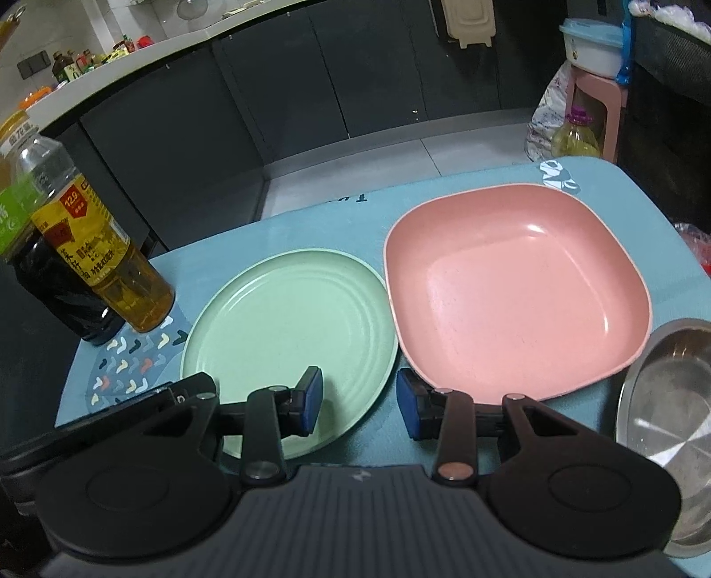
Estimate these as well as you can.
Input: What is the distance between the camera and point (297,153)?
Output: The camera is 52 inches from point (297,153).
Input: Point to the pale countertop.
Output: (134,58)
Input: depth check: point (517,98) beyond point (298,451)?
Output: yes
